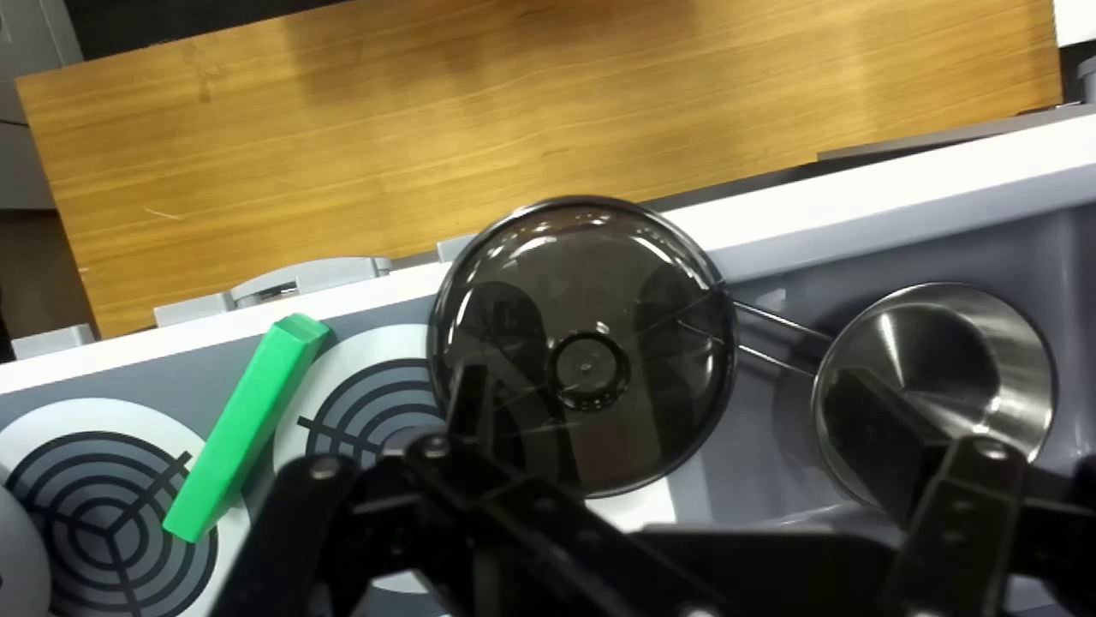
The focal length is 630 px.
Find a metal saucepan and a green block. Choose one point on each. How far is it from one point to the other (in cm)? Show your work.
Metal saucepan: pixel (1010, 359), depth ~ 32.0 cm
Green block: pixel (244, 429), depth ~ 23.1 cm
Gap in the image plane ~ 34.7 cm
Depth gap = 32.0 - 23.1 = 8.9 cm
Total distance = sqrt(gap in the image plane**2 + depth gap**2) = sqrt(34.7**2 + 8.9**2) = 35.8 cm
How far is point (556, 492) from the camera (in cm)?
9.6
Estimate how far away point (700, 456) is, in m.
0.261
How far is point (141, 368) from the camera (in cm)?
25.0
